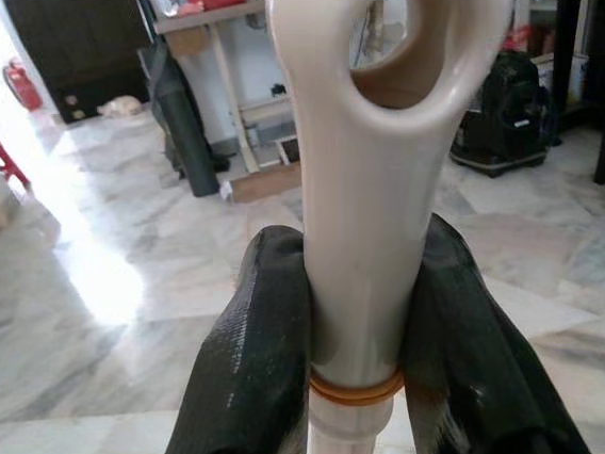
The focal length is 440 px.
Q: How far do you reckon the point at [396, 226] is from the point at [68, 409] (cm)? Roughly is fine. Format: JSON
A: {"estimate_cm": 123}
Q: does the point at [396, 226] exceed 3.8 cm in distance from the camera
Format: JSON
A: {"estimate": true}
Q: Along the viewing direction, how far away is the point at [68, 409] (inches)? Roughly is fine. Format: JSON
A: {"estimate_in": 42}
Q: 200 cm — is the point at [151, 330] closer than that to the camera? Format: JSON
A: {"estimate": true}
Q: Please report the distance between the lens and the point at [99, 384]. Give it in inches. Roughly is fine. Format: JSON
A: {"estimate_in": 44}
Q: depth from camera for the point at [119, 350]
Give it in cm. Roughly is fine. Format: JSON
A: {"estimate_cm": 120}
